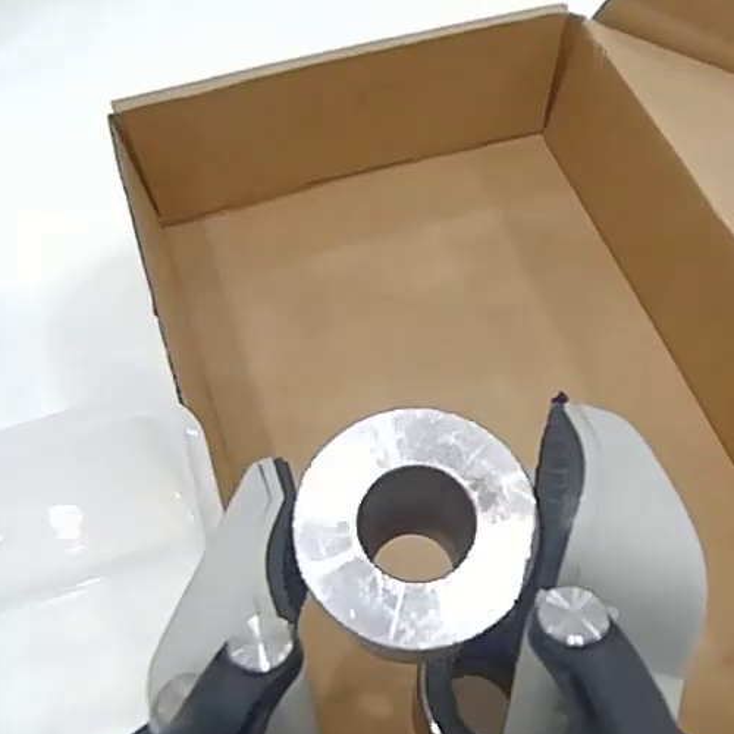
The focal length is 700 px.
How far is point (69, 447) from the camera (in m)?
0.19
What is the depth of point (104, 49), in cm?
38.0
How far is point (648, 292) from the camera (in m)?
0.32
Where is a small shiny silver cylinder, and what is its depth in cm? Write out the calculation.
Pixel: (427, 473)
Edge pixels: (329, 442), (503, 615)
Span in the image = √((503 − 329)² + (615 − 442)²) = 245 px
Real span ≈ 3.9 cm
Depth = focal length × real span ÷ span in the image = 700 × 3.9 ÷ 245 = 11.1 cm
